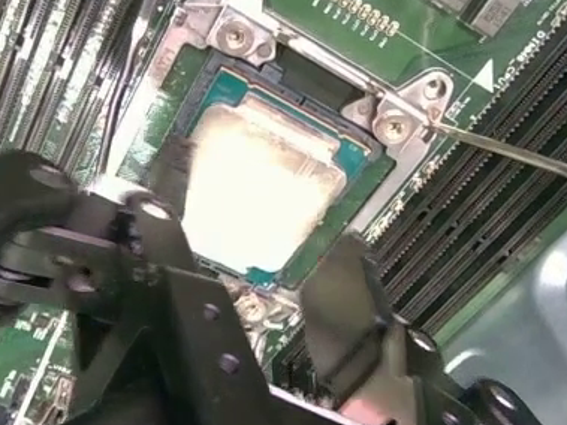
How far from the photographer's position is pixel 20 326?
190 millimetres

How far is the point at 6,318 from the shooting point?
9.1 cm

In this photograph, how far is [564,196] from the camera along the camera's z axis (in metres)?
0.175

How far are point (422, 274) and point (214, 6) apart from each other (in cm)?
10.1

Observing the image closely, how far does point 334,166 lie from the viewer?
0.522 ft

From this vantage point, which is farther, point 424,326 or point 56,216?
point 424,326

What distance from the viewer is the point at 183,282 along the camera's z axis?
90 mm

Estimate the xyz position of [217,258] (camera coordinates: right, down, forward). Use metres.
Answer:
(-0.019, 0.013, 0.172)

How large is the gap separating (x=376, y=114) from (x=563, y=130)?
5.1 centimetres

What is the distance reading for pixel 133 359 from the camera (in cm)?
8.9

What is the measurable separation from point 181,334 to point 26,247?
32 millimetres

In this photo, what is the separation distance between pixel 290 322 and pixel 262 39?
9.2 centimetres

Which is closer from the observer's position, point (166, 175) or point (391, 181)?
point (166, 175)

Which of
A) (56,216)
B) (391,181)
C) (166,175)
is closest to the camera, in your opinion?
(56,216)

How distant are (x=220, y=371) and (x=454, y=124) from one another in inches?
4.37

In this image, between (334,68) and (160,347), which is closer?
(160,347)

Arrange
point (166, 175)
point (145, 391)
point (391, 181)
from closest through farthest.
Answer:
point (145, 391), point (166, 175), point (391, 181)

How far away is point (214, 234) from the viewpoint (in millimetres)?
168

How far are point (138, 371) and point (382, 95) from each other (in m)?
0.096

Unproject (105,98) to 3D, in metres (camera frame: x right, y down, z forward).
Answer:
(-0.046, -0.029, 0.150)

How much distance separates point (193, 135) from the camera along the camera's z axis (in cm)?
15.3

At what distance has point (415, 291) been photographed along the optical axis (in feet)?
0.624

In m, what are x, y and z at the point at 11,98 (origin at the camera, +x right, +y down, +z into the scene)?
(-0.070, -0.029, 0.147)
